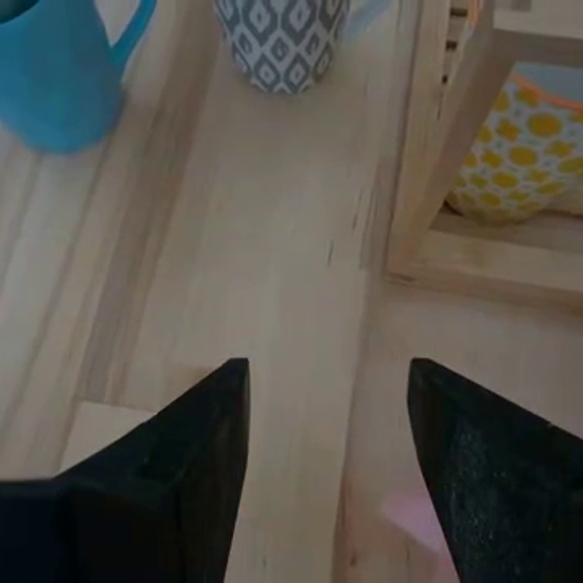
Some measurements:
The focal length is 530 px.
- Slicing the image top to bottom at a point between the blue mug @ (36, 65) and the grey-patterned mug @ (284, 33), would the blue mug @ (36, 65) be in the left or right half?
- Left.
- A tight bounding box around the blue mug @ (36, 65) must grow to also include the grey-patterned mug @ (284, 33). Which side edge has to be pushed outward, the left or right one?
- Right.
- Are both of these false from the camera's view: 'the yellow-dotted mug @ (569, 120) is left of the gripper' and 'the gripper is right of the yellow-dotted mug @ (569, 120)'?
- Yes.
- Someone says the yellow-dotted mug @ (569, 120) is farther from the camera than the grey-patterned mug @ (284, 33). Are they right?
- No.
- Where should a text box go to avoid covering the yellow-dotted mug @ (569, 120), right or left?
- Left.
